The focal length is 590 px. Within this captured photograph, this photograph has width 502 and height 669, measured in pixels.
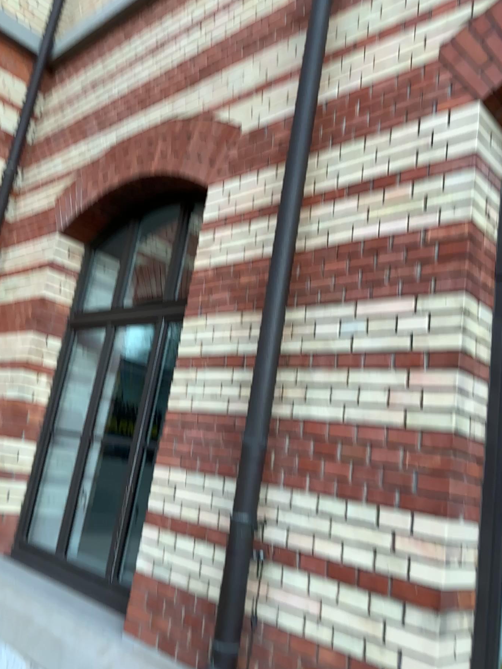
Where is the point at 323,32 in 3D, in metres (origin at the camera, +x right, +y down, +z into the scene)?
(0.38, -1.57, 3.05)

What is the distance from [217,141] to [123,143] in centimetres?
116

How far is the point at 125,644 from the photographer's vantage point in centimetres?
288

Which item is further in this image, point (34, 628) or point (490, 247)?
point (34, 628)

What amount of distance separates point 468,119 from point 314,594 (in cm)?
192

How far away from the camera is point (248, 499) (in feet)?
7.58

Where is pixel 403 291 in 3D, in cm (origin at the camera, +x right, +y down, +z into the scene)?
(60, -17, 229)

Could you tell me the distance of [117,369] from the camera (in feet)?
13.7

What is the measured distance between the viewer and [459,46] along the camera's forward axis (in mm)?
2438

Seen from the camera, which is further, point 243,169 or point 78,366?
point 78,366

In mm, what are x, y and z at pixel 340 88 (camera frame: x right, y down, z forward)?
(435, -1201, 2861)

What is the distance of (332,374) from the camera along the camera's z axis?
2.41 metres

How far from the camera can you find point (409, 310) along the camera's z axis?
7.40ft

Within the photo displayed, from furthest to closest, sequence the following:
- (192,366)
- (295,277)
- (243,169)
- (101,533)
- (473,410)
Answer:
(101,533) → (243,169) → (192,366) → (295,277) → (473,410)

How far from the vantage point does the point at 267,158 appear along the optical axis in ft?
10.2

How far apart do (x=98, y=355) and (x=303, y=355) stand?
7.38ft

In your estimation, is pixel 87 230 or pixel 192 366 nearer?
pixel 192 366

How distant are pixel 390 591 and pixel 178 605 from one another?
41.8 inches

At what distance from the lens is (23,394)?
4437mm

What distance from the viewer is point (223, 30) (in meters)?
3.85

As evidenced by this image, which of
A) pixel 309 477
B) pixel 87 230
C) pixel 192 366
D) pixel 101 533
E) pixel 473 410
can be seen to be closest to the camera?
pixel 473 410

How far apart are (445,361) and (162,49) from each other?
11.6ft

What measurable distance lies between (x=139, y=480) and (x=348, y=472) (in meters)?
1.56
